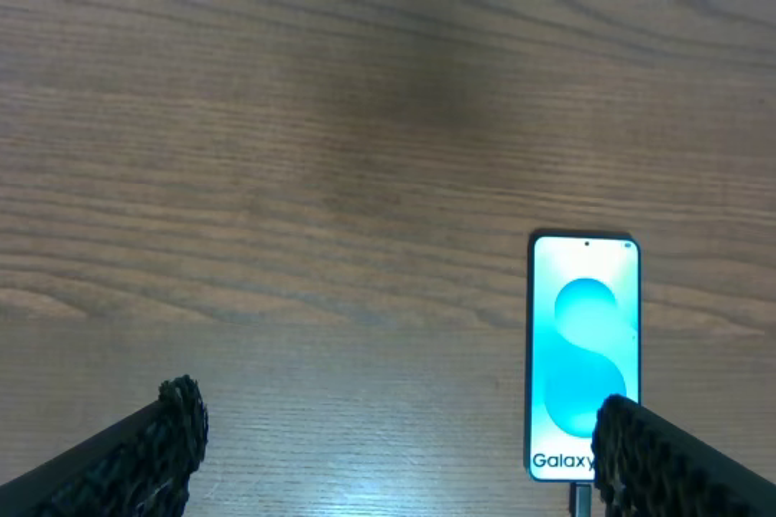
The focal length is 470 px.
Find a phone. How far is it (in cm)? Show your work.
Pixel: (584, 263)
Endpoints: (581, 479), (585, 231)
Size in the image = √((585 − 581)² + (479 − 231)²) = 248 px
True size ≈ 16.0 cm
Distance = focal length × true size ÷ size in the image = 470 × 16.0 ÷ 248 = 30.3 cm
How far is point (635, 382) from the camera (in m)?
0.302
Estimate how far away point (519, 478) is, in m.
0.298
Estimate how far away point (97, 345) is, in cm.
27.9
